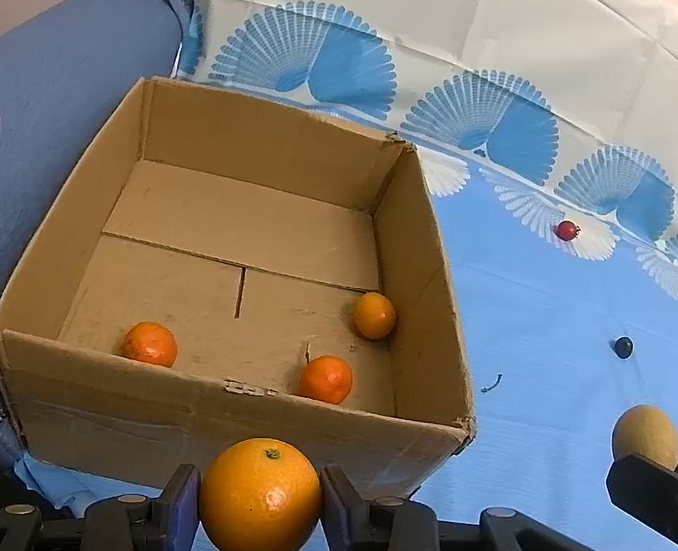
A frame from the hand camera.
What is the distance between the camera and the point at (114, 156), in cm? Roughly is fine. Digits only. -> 42
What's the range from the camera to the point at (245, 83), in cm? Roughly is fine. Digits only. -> 72
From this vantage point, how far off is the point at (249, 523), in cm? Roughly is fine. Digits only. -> 11
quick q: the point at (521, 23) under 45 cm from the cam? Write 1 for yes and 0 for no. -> 0
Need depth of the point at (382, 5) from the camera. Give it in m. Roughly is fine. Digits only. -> 0.68
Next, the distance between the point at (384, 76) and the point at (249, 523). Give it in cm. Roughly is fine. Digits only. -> 72
